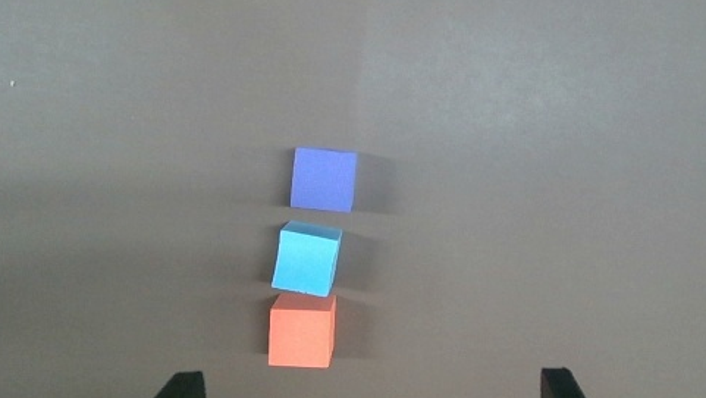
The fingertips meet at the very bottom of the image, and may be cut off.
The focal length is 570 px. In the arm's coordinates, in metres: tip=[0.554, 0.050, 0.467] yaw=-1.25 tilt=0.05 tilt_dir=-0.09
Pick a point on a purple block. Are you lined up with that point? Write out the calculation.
Purple block: pixel (325, 171)
Going straight down, the gripper lands at: (389, 197)
Error right in the picture ≈ -0.064 m
Error up in the picture ≈ 0.034 m
Picture right, in the arm's axes = (cos(yaw), sin(yaw)) = (cos(-1.25), sin(-1.25)) = (0.315, -0.949)
Picture up, in the arm's axes = (-sin(yaw), cos(yaw)) = (0.949, 0.315)
Move = error right × picture right + error up × picture up = -0.064 × (0.315, -0.949) + 0.034 × (0.949, 0.315) = (0.012, 0.071) m
Goal = tip + move = (0.554, 0.050) + (0.012, 0.071) = (0.566, 0.121) m
Length of the move = √(0.012² + 0.071²) = 0.072 m
Lined up (within 0.02 m)? 0.072 ≥ 0.02, so no
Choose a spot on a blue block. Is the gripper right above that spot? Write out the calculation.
Blue block: pixel (308, 247)
Going straight down, the gripper lands at: (389, 197)
Error right in the picture ≈ -0.082 m
Error up in the picture ≈ -0.043 m
Picture right, in the arm's axes = (cos(yaw), sin(yaw)) = (cos(-1.25), sin(-1.25)) = (0.315, -0.949)
Picture up, in the arm's axes = (-sin(yaw), cos(yaw)) = (0.949, 0.315)
Move = error right × picture right + error up × picture up = -0.082 × (0.315, -0.949) + (-0.043) × (0.949, 0.315) = (-0.067, 0.064) m
Goal = tip + move = (0.554, 0.050) + (-0.067, 0.064) = (0.487, 0.114) m
Length of the move = √((-0.067)² + 0.064²) = 0.093 m
Lined up (within 0.02 m)? 0.093 ≥ 0.02, so no
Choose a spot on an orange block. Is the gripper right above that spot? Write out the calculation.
Orange block: pixel (301, 332)
Going straight down, the gripper lands at: (389, 197)
Error right in the picture ≈ -0.093 m
Error up in the picture ≈ -0.133 m
Picture right, in the arm's axes = (cos(yaw), sin(yaw)) = (cos(-1.25), sin(-1.25)) = (0.315, -0.949)
Picture up, in the arm's axes = (-sin(yaw), cos(yaw)) = (0.949, 0.315)
Move = error right × picture right + error up × picture up = -0.093 × (0.315, -0.949) + (-0.133) × (0.949, 0.315) = (-0.156, 0.046) m
Goal = tip + move = (0.554, 0.050) + (-0.156, 0.046) = (0.398, 0.096) m
Length of the move = √((-0.156)² + 0.046²) = 0.163 m
Lined up (within 0.02 m)? 0.163 ≥ 0.02, so no
